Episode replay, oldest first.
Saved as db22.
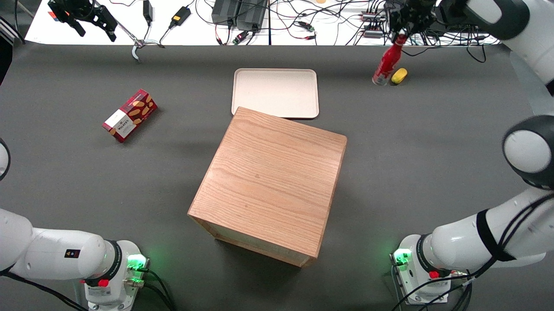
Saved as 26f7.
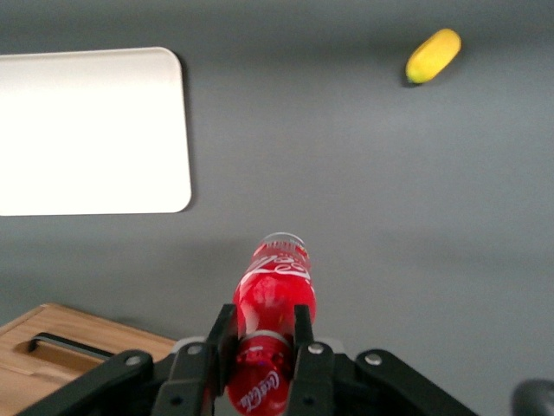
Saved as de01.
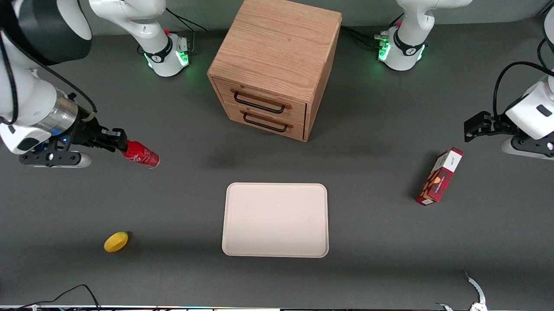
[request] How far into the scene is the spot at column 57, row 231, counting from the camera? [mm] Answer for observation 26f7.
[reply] 586 mm
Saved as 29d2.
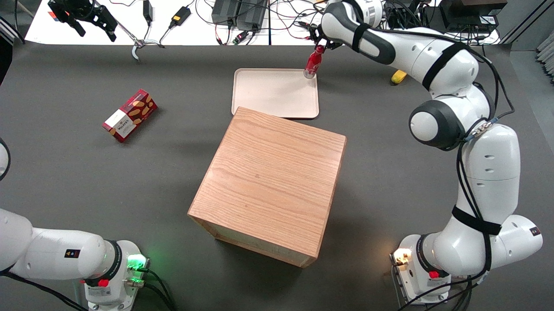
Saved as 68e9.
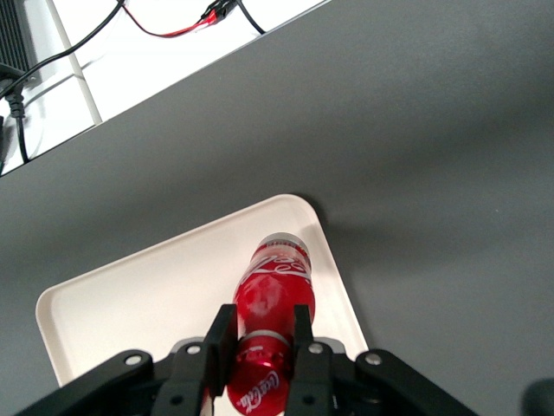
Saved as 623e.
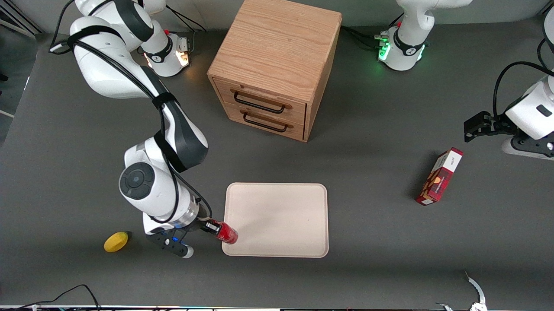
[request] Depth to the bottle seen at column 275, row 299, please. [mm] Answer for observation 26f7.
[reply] 165 mm
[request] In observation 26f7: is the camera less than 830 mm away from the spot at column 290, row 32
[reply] Yes
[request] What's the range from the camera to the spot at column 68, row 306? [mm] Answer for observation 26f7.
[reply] 612 mm
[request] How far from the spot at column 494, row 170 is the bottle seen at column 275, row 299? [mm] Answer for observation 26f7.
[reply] 517 mm
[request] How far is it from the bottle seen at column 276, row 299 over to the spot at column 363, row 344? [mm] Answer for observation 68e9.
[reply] 213 mm
